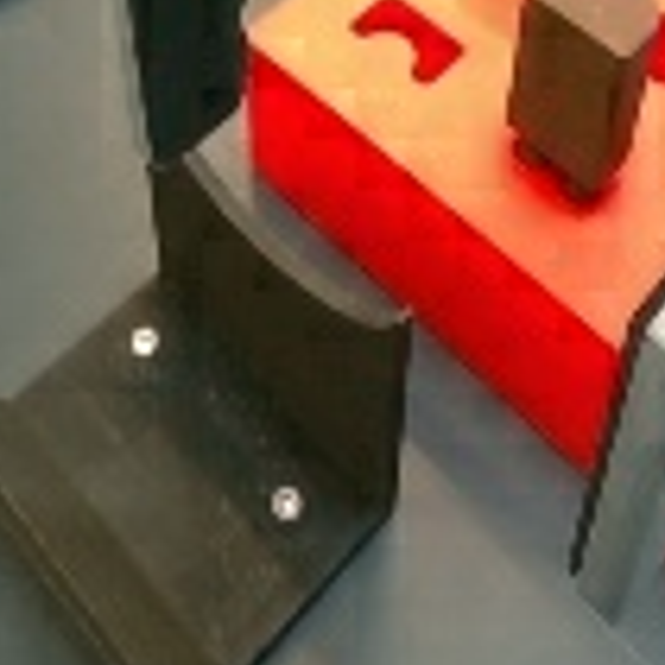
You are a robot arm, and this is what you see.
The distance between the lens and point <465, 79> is 380 mm.
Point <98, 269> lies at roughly 398 mm from the camera.
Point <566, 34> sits 318 mm from the camera.
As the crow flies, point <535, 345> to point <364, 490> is 70 mm.
